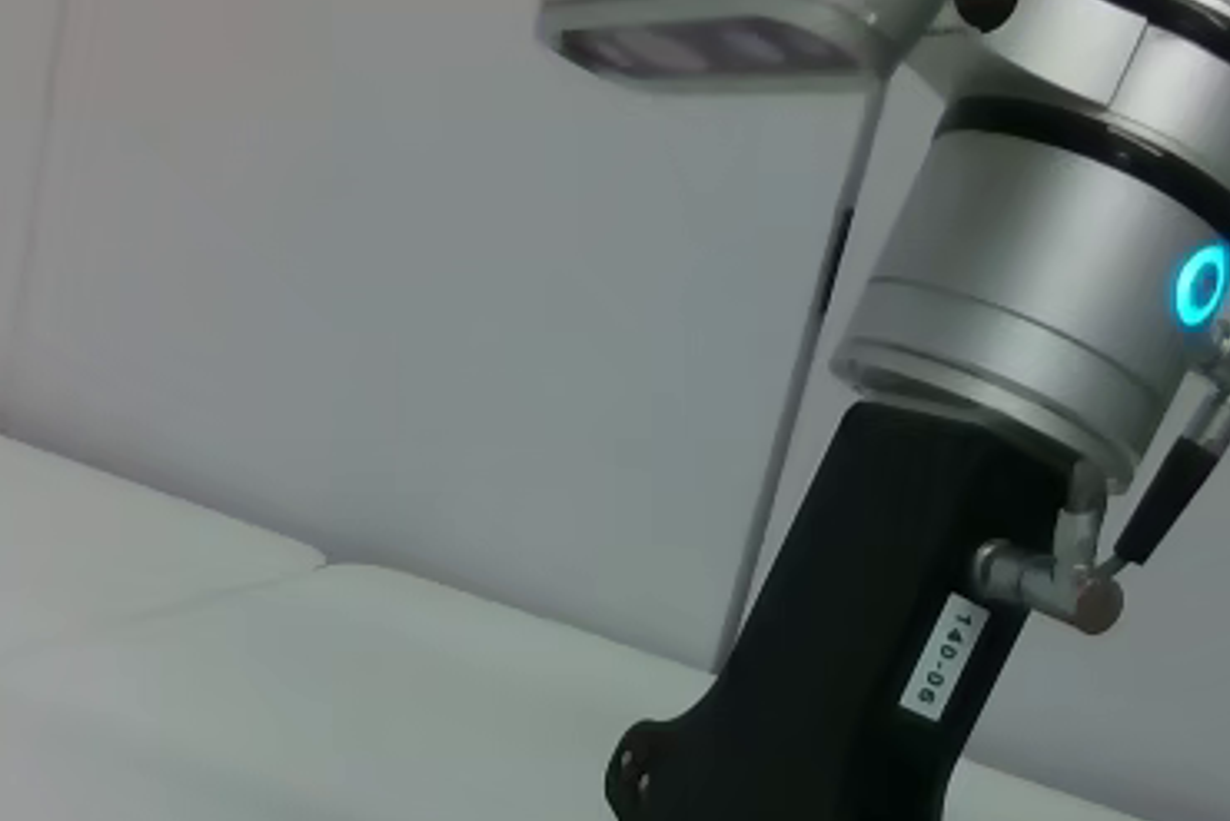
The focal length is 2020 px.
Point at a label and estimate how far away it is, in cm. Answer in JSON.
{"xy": [939, 669], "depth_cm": 34.9}
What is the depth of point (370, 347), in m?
0.833
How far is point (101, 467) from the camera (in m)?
0.896
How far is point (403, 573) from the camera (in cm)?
85.7
